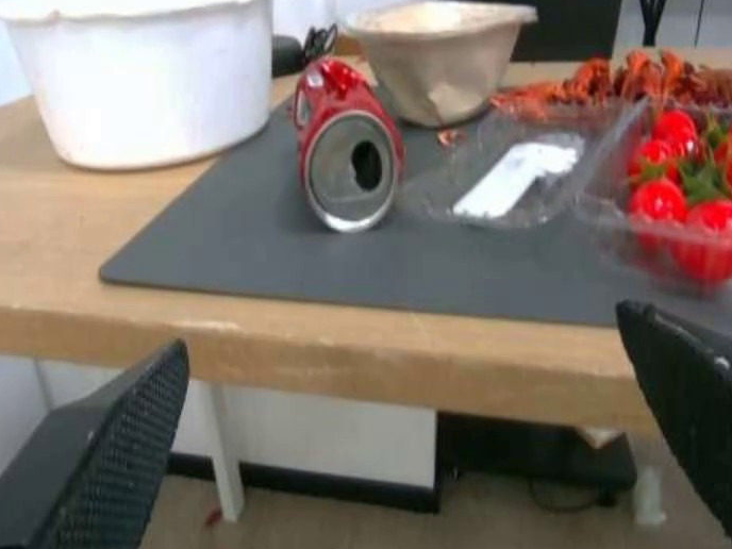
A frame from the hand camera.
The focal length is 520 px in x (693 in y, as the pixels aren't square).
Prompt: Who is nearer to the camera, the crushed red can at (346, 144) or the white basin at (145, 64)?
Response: the crushed red can

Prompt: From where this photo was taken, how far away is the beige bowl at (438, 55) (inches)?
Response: 16.2 inches

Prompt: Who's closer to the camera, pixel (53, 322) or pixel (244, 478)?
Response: pixel (53, 322)

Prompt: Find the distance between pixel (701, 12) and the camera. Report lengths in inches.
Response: 94.0 inches

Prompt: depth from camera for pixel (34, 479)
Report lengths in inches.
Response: 3.0 inches

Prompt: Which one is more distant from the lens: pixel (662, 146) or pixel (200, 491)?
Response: pixel (200, 491)

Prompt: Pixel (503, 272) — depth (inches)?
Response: 10.3 inches

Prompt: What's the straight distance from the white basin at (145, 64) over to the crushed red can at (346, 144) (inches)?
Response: 7.0 inches

